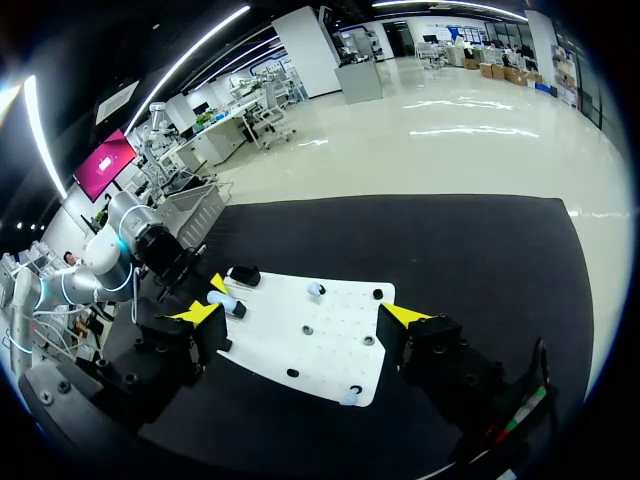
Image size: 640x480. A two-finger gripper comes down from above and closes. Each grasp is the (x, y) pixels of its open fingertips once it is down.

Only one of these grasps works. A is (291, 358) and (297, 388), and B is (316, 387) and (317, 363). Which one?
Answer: A

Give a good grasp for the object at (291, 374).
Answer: [[293, 385], [295, 361]]

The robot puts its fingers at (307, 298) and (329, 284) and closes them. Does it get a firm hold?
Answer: Yes

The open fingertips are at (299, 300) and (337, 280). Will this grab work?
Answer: Yes

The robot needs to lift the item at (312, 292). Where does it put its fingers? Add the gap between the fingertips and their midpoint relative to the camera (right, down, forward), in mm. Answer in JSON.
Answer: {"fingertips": [[306, 300], [330, 282]], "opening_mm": 42, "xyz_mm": [14, 80, 284]}

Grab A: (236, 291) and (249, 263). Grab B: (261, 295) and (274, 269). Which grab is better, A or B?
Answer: A

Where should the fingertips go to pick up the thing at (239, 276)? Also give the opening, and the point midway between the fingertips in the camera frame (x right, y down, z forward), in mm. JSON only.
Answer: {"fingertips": [[247, 264], [251, 295]], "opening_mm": 68, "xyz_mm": [-99, 77, 344]}

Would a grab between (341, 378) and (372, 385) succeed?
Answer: No

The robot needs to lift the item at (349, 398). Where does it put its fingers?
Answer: [[319, 402], [384, 394]]

